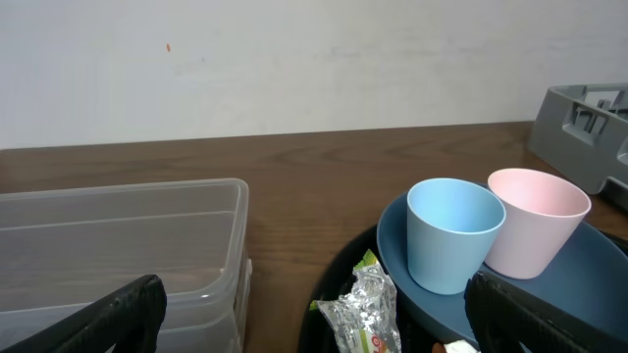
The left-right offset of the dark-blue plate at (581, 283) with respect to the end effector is 23 centimetres to the right.
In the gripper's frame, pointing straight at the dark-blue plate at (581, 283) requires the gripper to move down.
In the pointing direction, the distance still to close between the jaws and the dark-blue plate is 13 centimetres.
